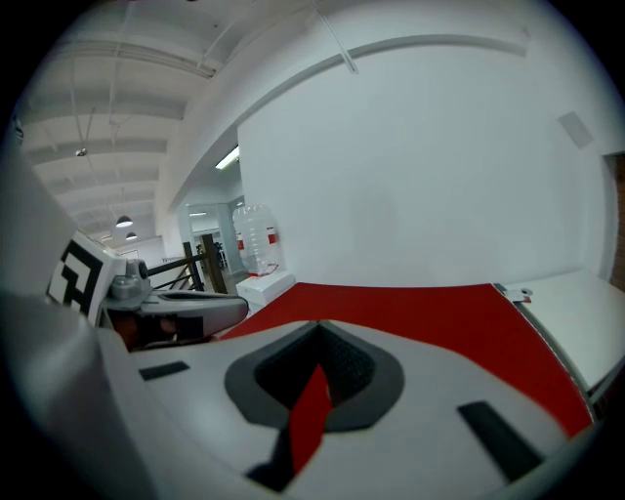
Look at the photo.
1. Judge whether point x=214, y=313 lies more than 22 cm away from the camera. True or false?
False.
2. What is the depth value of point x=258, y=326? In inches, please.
~23.6 in.
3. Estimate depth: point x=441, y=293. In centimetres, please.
~55.7 cm.
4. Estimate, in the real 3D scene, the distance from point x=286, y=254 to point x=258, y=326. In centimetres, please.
~53.5 cm.
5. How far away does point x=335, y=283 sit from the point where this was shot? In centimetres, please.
~89.3 cm.
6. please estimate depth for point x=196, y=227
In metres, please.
~3.819 m.
